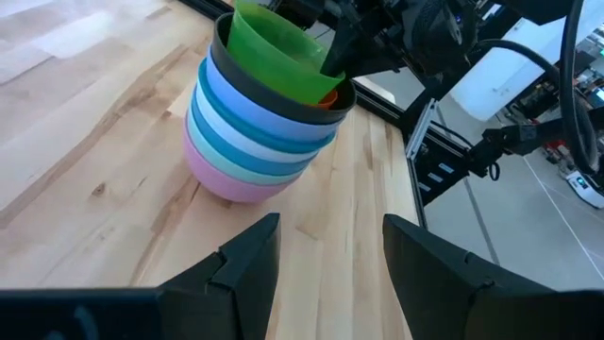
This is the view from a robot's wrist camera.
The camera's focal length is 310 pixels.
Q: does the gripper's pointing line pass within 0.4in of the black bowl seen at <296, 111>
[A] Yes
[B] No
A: B
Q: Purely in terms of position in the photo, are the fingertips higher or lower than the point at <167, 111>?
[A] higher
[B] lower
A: B
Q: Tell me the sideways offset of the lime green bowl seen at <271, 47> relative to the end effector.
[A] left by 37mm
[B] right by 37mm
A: A
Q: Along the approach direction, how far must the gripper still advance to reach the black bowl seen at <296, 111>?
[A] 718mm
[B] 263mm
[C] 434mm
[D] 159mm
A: D
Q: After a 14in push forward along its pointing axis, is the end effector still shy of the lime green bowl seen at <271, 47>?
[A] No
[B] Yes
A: A
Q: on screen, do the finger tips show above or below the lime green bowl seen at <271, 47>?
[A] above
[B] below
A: B
